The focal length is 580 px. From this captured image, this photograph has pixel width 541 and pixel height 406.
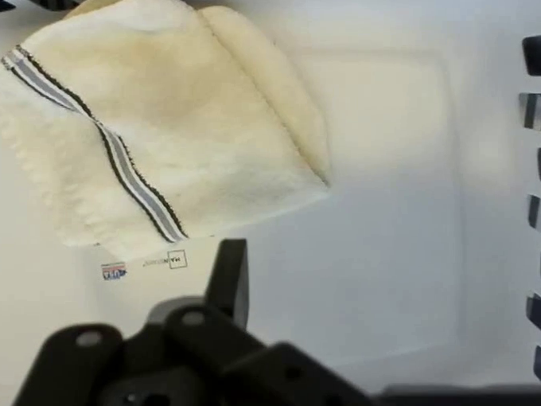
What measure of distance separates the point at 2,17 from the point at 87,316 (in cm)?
20.8

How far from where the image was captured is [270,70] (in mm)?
354

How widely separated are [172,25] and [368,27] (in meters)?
0.120

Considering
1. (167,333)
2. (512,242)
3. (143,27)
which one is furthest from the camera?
(512,242)

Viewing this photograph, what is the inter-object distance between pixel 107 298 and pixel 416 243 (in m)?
0.220

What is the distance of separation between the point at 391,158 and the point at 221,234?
125 millimetres

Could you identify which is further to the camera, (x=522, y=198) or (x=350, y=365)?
(x=350, y=365)

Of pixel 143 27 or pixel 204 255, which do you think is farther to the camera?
pixel 204 255

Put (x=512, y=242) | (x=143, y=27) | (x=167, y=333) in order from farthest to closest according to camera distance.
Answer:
(x=512, y=242), (x=143, y=27), (x=167, y=333)

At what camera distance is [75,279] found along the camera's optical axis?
1.384ft

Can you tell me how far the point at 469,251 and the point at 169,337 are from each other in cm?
31.7

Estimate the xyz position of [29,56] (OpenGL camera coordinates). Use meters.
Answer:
(-0.135, 0.083, -0.333)

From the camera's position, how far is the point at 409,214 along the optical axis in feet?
1.271

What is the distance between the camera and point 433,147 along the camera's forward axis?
37.5 cm

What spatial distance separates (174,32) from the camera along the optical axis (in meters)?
0.345

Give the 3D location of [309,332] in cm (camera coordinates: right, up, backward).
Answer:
(2.8, -9.1, -41.4)

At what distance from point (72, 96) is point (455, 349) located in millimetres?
302

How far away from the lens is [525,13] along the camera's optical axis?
0.994ft

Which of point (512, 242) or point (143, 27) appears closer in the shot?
point (143, 27)

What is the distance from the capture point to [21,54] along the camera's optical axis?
333mm

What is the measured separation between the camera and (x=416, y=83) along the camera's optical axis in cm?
36.6

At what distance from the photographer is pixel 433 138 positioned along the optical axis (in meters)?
0.373

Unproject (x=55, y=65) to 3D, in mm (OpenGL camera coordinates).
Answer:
(-122, 78, -335)
